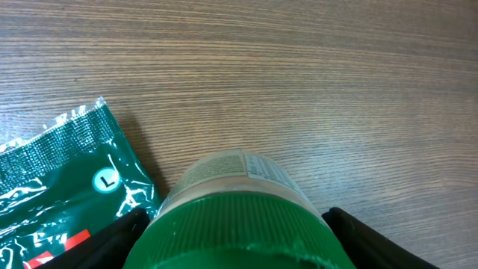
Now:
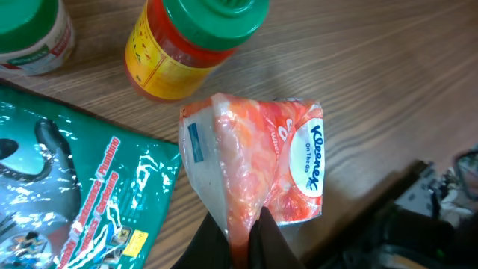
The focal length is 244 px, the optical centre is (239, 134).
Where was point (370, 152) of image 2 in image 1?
out of view
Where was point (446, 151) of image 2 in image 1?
out of view
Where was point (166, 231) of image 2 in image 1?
out of view
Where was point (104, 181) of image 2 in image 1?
out of view
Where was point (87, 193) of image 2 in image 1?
out of view
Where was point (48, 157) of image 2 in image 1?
out of view
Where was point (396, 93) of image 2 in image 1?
out of view
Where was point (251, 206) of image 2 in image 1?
moved
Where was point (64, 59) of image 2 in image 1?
out of view
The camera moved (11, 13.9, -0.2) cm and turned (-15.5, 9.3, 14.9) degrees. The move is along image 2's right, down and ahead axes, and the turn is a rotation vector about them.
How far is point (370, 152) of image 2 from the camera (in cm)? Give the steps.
In image 1: out of view, so can't triangulate
Depth by eye ≈ 35.2 cm
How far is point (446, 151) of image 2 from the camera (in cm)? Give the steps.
In image 1: out of view, so can't triangulate
Depth by eye ≈ 44.5 cm
